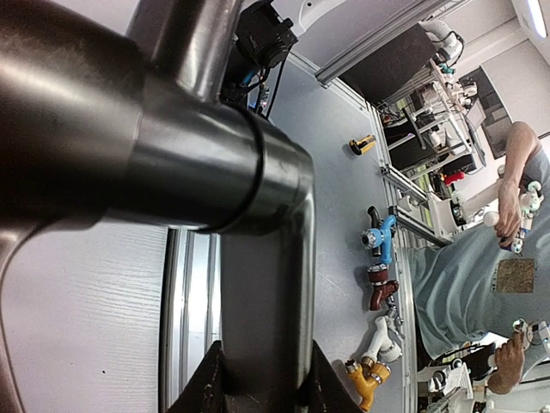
State how much farther from the camera the spot at pixel <41, 338> is than the spot at pixel <239, 362>. (in meters) Digits only.

0.129

What's the camera's distance to the spot at pixel <241, 286>, in meters? Digits only.

0.071

Given the spot at pixel <354, 296> and the spot at pixel <183, 379>, return the one closer to the camera.

spot at pixel <183, 379>

For this image, determine the depth of the spot at pixel <499, 70>. (in meters) Digits only.

3.313

Kindly provide the distance between the spot at pixel <183, 379> and the spot at pixel <241, 286>. (in meters) Digits only.

0.271

What distance separates the spot at pixel <44, 360> from the camera, in meters? Digits only.

0.192

Give me the direct distance from the spot at pixel <239, 362> to the spot at pixel <44, 360>. (in meters) Digits only.

0.260

